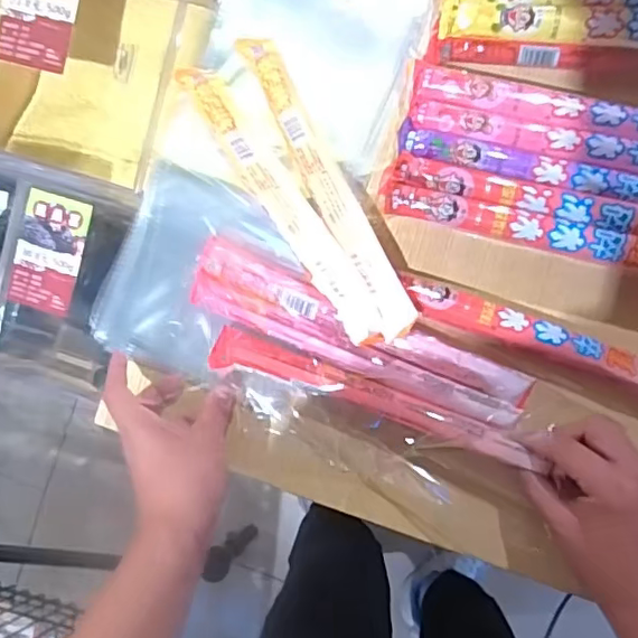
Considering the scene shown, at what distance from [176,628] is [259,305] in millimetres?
235

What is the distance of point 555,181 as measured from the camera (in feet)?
1.497

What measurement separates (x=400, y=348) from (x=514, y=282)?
109mm

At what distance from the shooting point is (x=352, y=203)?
48.6 centimetres

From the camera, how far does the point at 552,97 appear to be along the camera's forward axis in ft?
1.513

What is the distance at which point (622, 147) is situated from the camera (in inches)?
17.74

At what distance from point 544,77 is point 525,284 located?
0.555 feet

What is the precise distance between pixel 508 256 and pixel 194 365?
0.891 feet

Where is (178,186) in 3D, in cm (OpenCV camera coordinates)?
(-12.0, -11.4, 53.3)

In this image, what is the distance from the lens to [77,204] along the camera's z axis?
0.608m

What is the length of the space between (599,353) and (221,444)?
28.8cm

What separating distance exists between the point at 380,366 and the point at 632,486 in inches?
7.40

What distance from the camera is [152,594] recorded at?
37.2 centimetres

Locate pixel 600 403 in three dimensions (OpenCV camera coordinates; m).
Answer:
(0.215, 0.065, 0.476)

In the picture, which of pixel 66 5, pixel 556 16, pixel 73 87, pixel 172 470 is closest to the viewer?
pixel 172 470

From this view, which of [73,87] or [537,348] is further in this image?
[73,87]

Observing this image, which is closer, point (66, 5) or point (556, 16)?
point (556, 16)

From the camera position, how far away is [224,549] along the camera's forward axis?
1202 mm

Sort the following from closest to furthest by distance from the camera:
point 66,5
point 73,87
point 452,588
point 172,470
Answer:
1. point 172,470
2. point 66,5
3. point 73,87
4. point 452,588

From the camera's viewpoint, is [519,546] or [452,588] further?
[452,588]

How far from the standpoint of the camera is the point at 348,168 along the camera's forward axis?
518 mm

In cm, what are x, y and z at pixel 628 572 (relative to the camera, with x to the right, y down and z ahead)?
(19.2, 15.7, 38.6)

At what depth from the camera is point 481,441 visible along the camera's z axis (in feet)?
1.510
